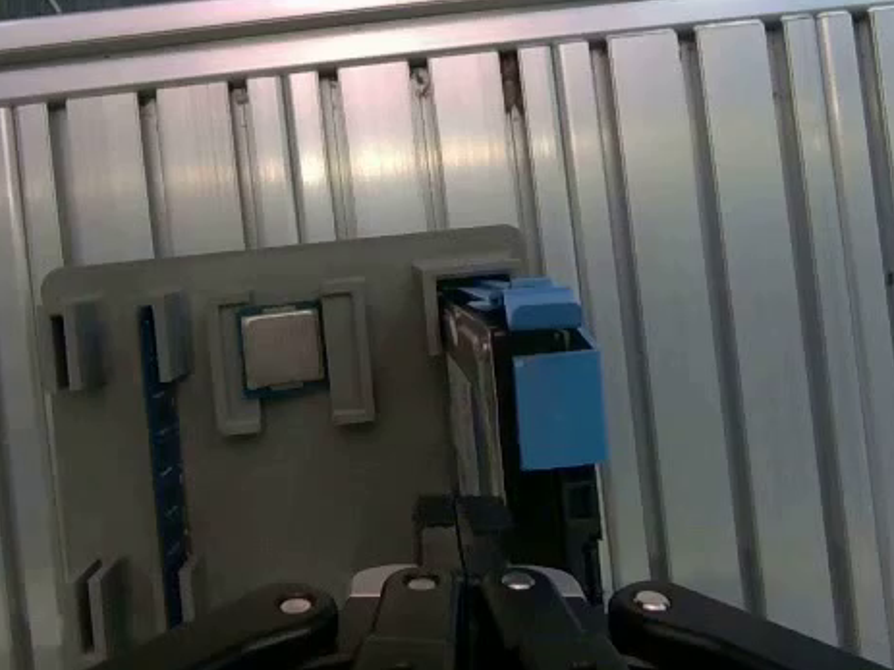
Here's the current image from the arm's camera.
How far should the jaws open to grab the small square silver chip @ column 280, row 346? Answer in a sentence.
Answer:
The span of the small square silver chip @ column 280, row 346 from edge to edge is 33 millimeters.
